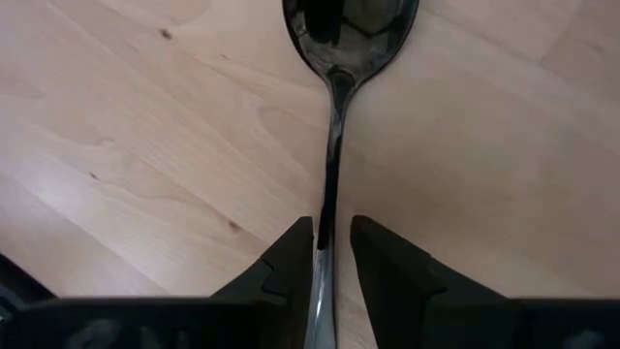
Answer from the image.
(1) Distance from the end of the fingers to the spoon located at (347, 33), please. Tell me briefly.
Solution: The distance separating the spoon located at (347, 33) from the fingertips is 6.2 centimeters.
